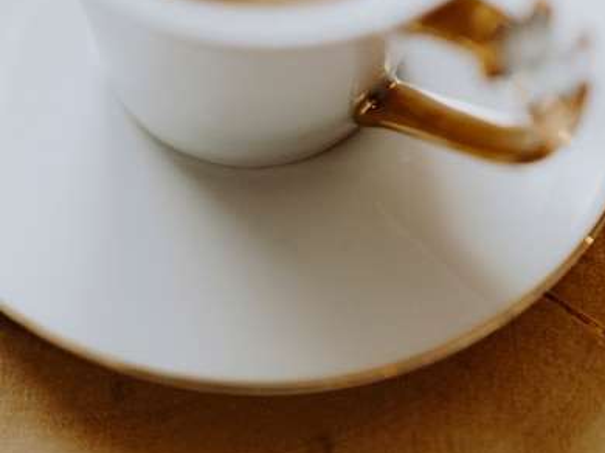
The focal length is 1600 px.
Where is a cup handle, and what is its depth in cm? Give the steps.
Location: (497, 61)
Edges: (360, 98), (584, 82)
Size in pixels = sqrt((584 - 360)^2 + (98 - 82)^2) = 225 px
Real size ≈ 2.7 cm
Distance from the camera = focal length * real size / size in pixels = 1600 * 2.7 / 225 = 19.2 cm
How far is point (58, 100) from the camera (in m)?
0.205
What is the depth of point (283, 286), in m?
0.194
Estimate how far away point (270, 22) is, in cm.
16.6
